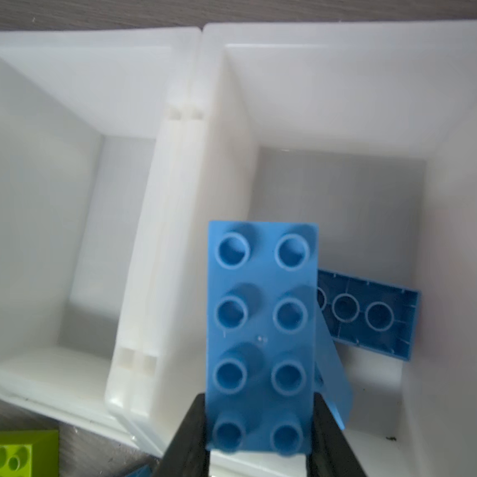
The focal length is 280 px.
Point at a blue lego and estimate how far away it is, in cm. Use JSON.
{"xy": [263, 256], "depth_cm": 8.1}
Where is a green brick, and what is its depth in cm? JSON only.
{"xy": [0, 462], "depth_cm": 16.8}
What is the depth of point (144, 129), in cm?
18.4
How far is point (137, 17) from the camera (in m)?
0.221
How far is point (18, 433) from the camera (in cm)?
18.7
